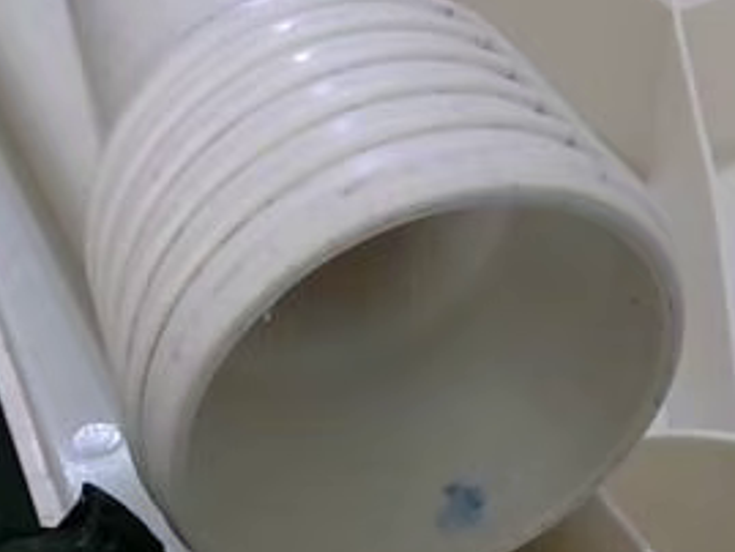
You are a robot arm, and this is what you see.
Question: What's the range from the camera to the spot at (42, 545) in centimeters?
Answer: approx. 9 cm

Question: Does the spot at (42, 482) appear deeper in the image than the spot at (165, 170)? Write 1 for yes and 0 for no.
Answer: 1

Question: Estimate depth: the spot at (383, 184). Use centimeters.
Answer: approx. 8 cm

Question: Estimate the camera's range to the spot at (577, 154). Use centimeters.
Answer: approx. 9 cm

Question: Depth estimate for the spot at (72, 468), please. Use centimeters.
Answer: approx. 16 cm

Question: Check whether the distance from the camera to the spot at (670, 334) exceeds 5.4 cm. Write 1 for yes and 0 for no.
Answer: 1

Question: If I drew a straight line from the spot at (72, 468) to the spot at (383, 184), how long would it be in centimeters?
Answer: approx. 9 cm

